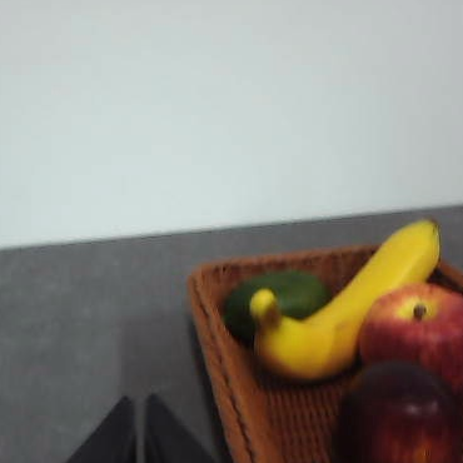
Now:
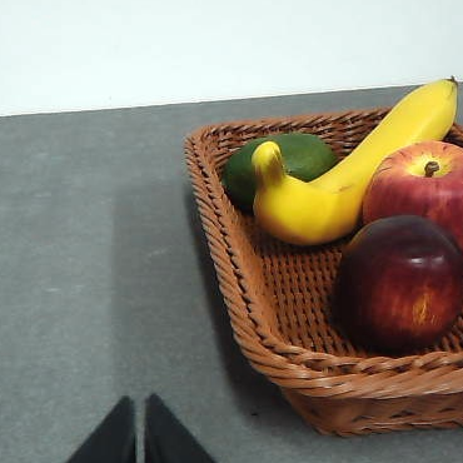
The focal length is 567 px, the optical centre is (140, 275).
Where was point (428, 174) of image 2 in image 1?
[417, 317]
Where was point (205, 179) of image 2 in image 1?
[207, 320]
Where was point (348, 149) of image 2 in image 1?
[341, 284]
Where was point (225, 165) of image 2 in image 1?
[226, 300]
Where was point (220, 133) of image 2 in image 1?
[220, 270]
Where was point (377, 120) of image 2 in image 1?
[366, 257]
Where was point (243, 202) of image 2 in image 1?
[244, 333]
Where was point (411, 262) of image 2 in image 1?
[407, 410]
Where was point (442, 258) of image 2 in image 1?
[436, 407]
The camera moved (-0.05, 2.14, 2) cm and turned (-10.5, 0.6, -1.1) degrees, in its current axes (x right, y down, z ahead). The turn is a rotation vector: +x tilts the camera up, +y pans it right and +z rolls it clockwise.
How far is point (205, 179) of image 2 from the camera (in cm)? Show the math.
Same point in image 1: (207, 320)
Lens distortion: small
Without the rotation = (207, 320) rotated by (10.5, -0.6, 1.1) degrees = (201, 217)
Parallax in y = 217 - 179 = 38 px
Pixels from centre = 217 - 275 = -58 px
Depth = (focal length * move down - pixels from centre * move ahead) / parallax = (567 * 2.14 - (-58) * 2) / 38 = (1213.38 - (-116)) / 38 = 1329.38 / 38 = 35.0 cm
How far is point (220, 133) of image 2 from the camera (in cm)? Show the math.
Same point in image 1: (220, 270)
Lens distortion: small
Without the rotation = (220, 270) rotated by (10.5, -0.6, 1.1) degrees = (216, 166)
Parallax in y = 166 - 133 = 33 px
Pixels from centre = 166 - 275 = -109 px
Depth = (focal length * move down - pixels from centre * move ahead) / parallax = (567 * 2.14 - (-109) * 2) / 33 = (1213.38 - (-218)) / 33 = 1431.38 / 33 = 43.4 cm
